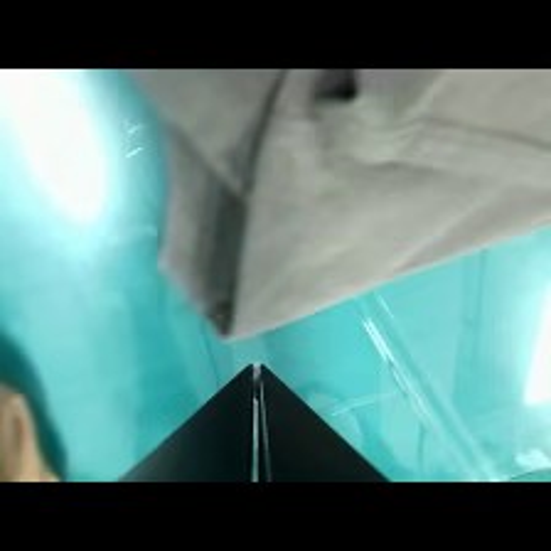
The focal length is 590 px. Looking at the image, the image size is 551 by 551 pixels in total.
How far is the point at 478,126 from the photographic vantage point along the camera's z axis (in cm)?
29.0

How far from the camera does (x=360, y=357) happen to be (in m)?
0.372

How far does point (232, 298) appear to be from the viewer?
12.70 inches

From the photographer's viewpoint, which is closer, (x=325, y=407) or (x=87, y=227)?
(x=87, y=227)

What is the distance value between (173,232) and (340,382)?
15.8cm

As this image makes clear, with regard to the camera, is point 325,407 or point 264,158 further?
point 325,407

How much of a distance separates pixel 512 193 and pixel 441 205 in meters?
0.041

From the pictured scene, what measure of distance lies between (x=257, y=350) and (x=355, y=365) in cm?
6.8

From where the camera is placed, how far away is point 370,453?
0.435m

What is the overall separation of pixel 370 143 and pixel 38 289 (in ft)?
0.588

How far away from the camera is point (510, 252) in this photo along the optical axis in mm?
345

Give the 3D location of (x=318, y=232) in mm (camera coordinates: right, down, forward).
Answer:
(32, -27, 306)

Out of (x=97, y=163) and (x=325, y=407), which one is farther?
(x=325, y=407)

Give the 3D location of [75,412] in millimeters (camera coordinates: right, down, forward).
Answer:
(-108, 75, 351)

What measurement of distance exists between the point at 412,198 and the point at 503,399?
201 millimetres

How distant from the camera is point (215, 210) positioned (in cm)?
29.0

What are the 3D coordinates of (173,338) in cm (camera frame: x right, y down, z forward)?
(-4.7, 3.0, 33.3)

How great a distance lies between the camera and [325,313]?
0.343m

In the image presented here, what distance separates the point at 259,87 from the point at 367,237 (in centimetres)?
10.1

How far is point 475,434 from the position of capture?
0.446 meters

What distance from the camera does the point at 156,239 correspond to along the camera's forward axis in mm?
294
